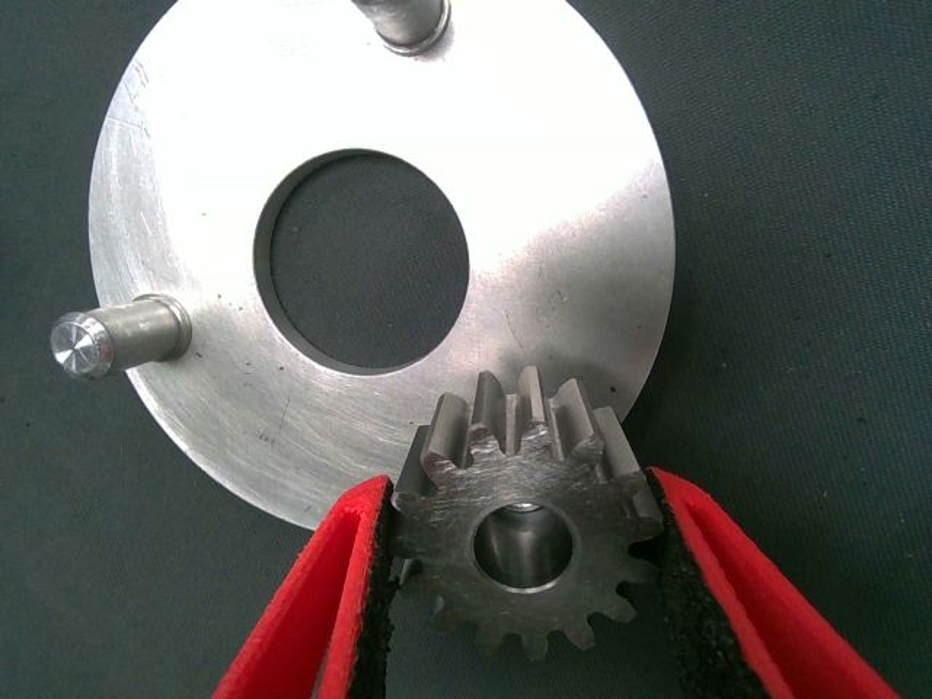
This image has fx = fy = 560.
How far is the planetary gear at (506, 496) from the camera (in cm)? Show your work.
Actual span ≈ 4.6 cm
Edges: (456, 396), (582, 647)
Apparent span = √((582 − 456)² + (647 − 396)²) = 281 px
Depth = focal length × actual span / apparent span = 560 × 4.6 / 281 = 9.2 cm
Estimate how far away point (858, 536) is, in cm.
13.0
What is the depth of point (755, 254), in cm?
12.0
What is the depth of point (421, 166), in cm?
12.1
